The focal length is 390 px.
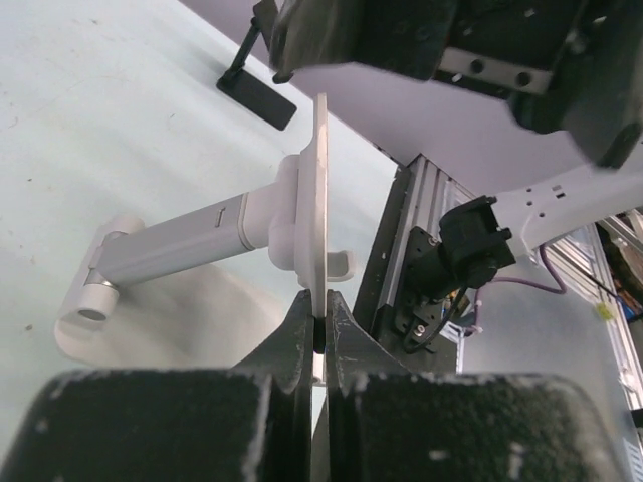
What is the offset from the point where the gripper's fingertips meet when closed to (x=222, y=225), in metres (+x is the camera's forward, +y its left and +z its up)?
(0.094, 0.062, 0.029)

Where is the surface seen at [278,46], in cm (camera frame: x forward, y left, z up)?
(12.6, 1.5, 6.4)

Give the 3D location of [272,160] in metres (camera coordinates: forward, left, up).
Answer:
(0.534, 0.071, 0.114)

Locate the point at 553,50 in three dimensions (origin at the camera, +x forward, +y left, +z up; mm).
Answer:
(160, -94, 80)

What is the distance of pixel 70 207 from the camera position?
0.357 metres

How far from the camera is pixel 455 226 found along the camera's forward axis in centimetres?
45.8

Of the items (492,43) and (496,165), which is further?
(496,165)

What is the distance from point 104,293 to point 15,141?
197mm

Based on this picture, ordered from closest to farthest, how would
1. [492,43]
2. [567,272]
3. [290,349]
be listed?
[290,349] < [492,43] < [567,272]

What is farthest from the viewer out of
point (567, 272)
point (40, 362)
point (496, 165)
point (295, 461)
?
point (567, 272)

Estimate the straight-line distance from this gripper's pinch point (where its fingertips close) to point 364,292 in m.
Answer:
0.346

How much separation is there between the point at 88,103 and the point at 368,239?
1.226 feet

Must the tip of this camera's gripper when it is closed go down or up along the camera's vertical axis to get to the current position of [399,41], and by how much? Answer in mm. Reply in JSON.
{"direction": "up", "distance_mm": 107}

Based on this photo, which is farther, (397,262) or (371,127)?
(371,127)

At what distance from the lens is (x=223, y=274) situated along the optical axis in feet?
1.322

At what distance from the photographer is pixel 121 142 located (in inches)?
16.67

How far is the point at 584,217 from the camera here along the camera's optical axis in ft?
1.314

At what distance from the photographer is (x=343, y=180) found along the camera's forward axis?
592 mm

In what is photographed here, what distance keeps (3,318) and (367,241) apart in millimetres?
397

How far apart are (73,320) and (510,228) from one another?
1.379 ft

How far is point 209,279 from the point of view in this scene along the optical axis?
15.41 inches

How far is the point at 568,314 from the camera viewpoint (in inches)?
28.40

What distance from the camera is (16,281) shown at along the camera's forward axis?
0.304 meters

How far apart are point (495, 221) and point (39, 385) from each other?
0.441 metres

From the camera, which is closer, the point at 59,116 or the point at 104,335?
the point at 104,335

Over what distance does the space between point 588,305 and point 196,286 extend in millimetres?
773

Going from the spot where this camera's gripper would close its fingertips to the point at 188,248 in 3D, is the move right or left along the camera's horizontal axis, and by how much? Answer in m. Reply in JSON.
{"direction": "left", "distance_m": 0.087}
